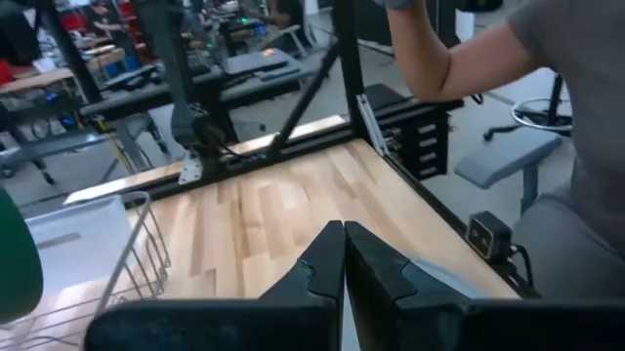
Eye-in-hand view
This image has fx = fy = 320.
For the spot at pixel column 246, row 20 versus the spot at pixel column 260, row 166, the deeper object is the spot at pixel column 246, row 20.
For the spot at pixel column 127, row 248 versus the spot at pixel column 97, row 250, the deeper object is the spot at pixel column 97, row 250.
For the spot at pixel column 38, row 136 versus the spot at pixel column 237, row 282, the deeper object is the spot at pixel column 38, row 136.
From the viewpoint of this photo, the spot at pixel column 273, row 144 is 740 mm away.
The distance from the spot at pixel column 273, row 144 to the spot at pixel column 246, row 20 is 3240 mm.
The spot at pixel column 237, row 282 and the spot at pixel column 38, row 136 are 3726 mm apart.
